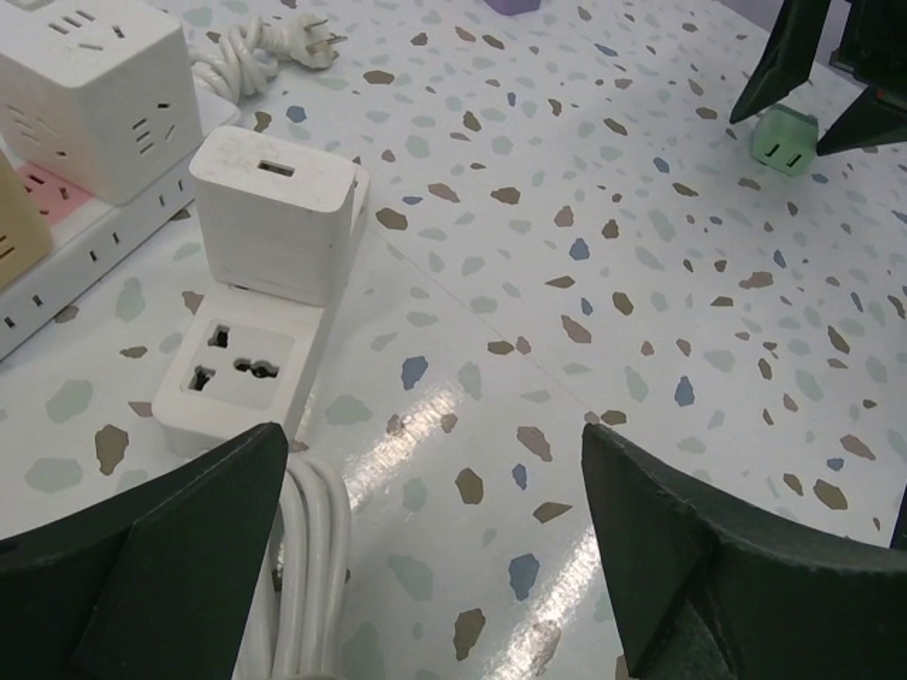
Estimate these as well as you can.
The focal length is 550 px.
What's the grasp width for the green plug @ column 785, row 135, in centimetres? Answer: Just about 5 cm.
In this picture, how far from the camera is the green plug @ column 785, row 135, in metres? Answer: Looks like 0.41 m.
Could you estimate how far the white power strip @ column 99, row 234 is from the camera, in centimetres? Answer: 24 cm from the camera.
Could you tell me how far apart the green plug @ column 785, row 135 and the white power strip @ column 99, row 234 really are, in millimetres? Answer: roughly 450 mm
